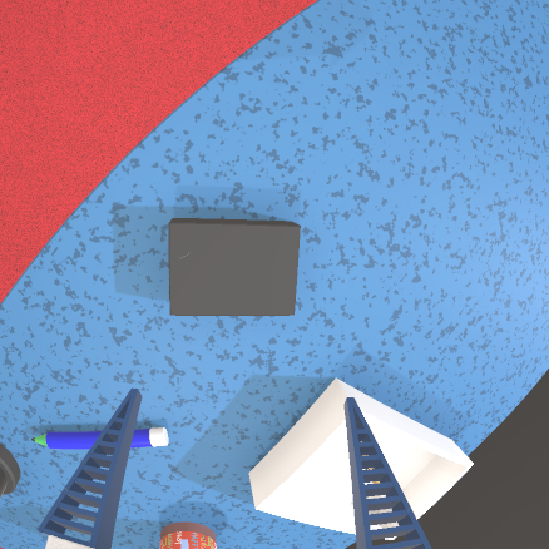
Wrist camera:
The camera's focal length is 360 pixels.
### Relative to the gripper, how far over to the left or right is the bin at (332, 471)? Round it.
8 cm to the right

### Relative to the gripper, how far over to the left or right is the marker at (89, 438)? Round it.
16 cm to the left

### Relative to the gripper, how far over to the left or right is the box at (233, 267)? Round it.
2 cm to the left

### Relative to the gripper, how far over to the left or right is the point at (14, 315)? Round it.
22 cm to the left

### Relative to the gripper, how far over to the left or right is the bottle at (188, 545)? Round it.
8 cm to the left

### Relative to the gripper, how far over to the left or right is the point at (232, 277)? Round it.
2 cm to the left

